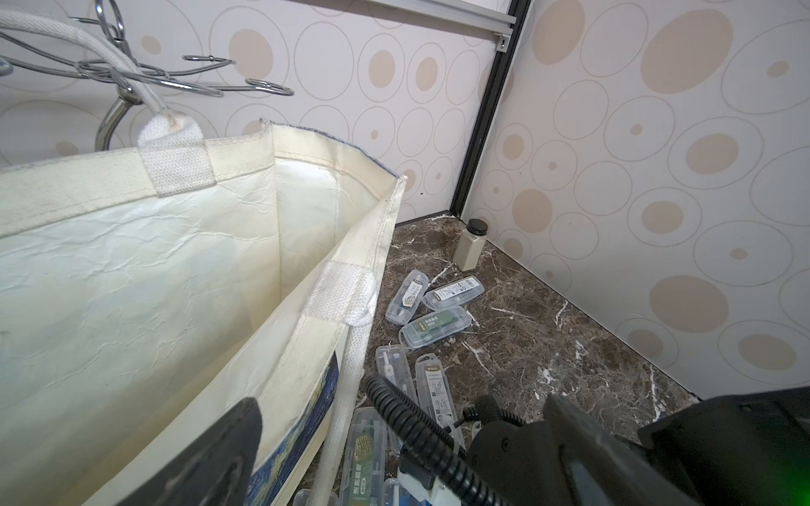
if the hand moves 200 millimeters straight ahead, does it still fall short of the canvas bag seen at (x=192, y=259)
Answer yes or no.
no
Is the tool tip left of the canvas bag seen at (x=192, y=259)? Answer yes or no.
no
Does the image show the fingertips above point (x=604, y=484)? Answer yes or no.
yes
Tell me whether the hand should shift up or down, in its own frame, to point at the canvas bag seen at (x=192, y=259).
down
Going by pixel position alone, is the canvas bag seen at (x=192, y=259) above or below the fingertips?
above
